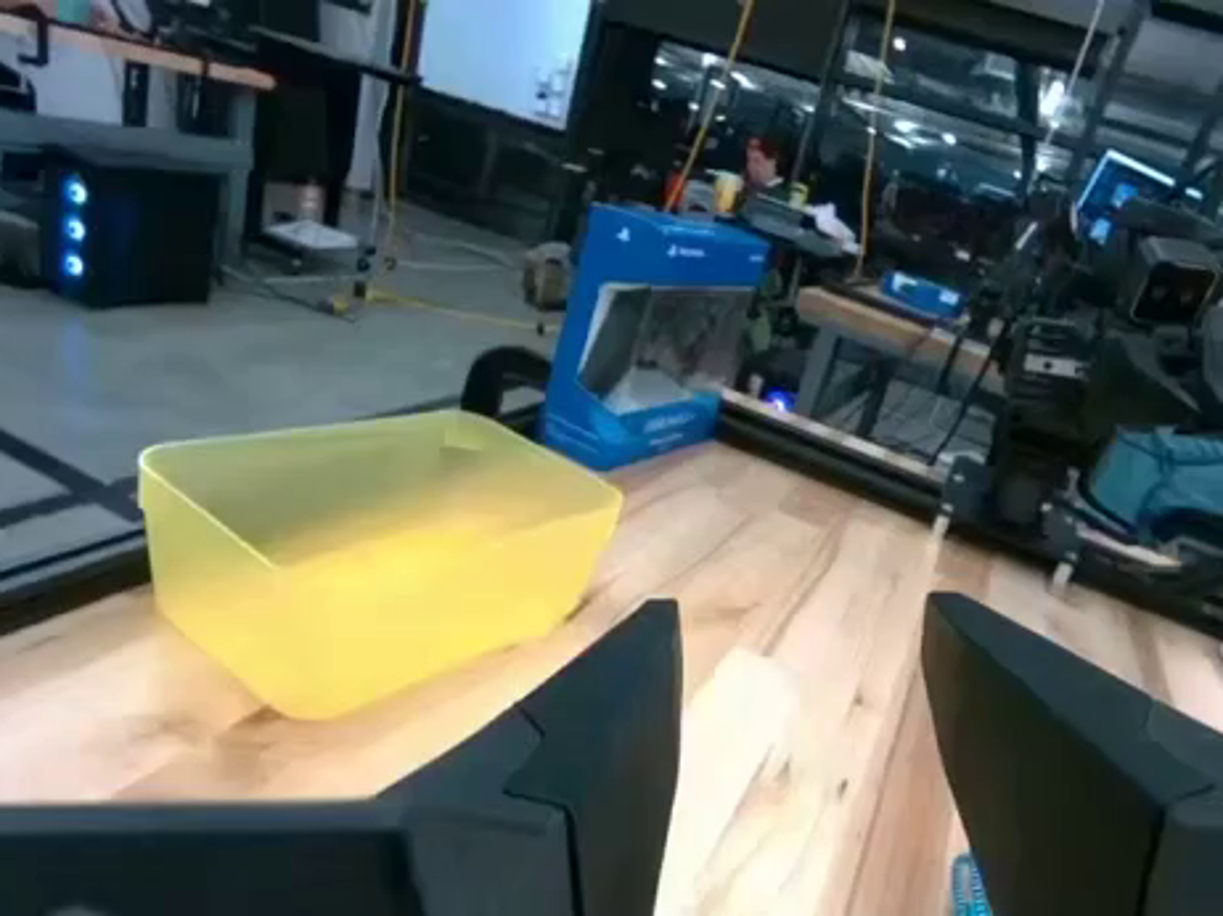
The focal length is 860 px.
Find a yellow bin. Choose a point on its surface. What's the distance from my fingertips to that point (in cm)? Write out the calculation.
Where the fingertips would meet: pixel (802, 635), depth ≈ 11.0 cm
Yellow bin: pixel (377, 546), depth ≈ 43.9 cm
Ahead = object depth - fingertip depth = 43.9 - 11.0 = 32.9 cm
Right of the fingertips ≈ -18.8 cm
Down from the fingertips ≈ 1.2 cm
Total distance = √(ahead² + right² + down²) = √(32.9² + (-18.8)² + 1.2²) = 37.9 cm
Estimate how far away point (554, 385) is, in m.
0.642
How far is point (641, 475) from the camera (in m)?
0.659
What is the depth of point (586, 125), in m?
4.196
